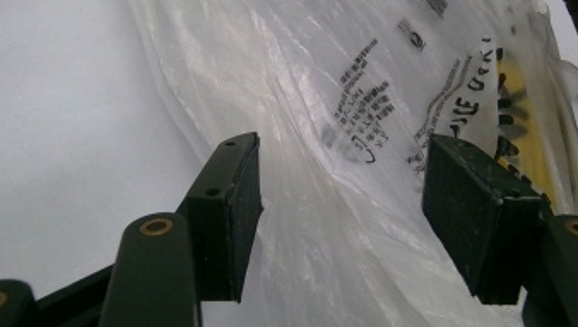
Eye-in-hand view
> Is the bag at pixel (329,81) or the point at (209,107) the nearer one? Reply in plain English.
For the bag at pixel (329,81) versus the point at (209,107), closer to the camera is the point at (209,107).
> Depth ordering question: the point at (377,223) in front of the point at (265,288) relative to the camera? Return a boolean.
false
> Who's closer to the camera, the point at (117,124) or the point at (539,178)? Reply in plain English.
Looking at the point at (117,124) and the point at (539,178), what sits nearer the lens is the point at (117,124).
> depth from camera for the point at (247,69)
Reply in plain English.
The range from the camera to the point at (247,69) is 0.159m.
